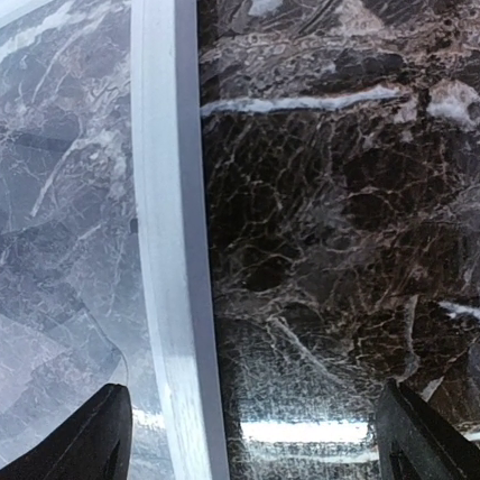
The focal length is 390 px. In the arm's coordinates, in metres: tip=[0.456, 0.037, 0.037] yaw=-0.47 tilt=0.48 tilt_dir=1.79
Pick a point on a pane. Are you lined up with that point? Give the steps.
Pane: pixel (25, 314)
Where the gripper would land: (277, 369)
Gap right in the image ≈ -0.120 m
Gap up in the image ≈ 0.000 m
Image right, in the arm's axes = (cos(yaw), sin(yaw)) = (cos(-0.47), sin(-0.47)) = (0.892, -0.453)
Image up, in the arm's axes = (-sin(yaw), cos(yaw)) = (0.453, 0.892)
Move = gap right · image right + gap up · image up = -0.120 · (0.892, -0.453) + 0.000 · (0.453, 0.892) = (-0.107, 0.054) m
New position = tip + move = (0.456, 0.037) + (-0.107, 0.054) = (0.349, 0.091) m
Length of the move = √((-0.107)² + 0.054²) = 0.120 m
Lined up (within 0.02 m)? 0.120 ≥ 0.02, so no
